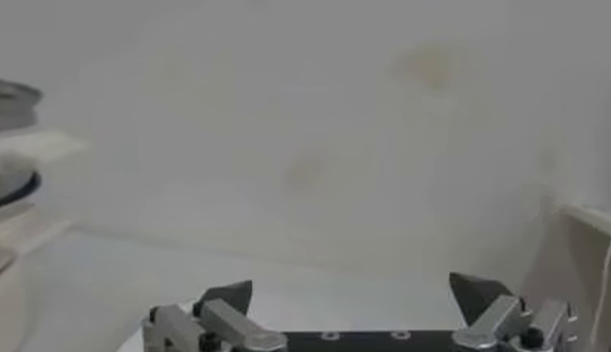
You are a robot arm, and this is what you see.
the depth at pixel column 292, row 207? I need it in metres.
0.746 m
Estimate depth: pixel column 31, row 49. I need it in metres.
0.707 m
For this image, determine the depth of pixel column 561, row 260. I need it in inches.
29.9 in
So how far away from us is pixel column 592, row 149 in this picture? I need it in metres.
0.731 m
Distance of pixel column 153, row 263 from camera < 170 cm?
yes
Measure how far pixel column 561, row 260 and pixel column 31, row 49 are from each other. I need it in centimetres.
85.1 cm
